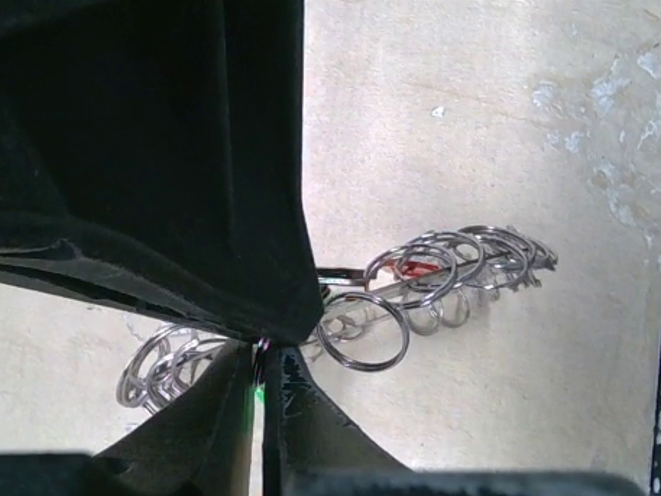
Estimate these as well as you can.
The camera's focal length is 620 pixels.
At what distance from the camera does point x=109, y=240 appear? The z-distance from the camera to point x=109, y=240 is 0.071 meters.
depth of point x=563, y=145 Point x=563, y=145 sits 0.269 meters from the camera.
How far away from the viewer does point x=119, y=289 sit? Point x=119, y=289 sits 0.091 meters from the camera.
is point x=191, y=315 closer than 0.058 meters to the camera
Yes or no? No.
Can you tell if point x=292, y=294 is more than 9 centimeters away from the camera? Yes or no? Yes.
